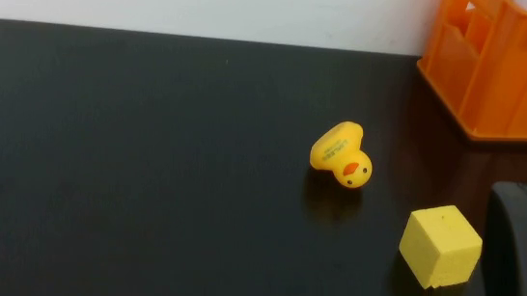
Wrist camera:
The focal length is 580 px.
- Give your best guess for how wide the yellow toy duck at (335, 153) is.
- approximately 46 mm
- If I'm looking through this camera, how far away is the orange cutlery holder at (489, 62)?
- approximately 517 mm
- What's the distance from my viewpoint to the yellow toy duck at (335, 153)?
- approximately 445 mm
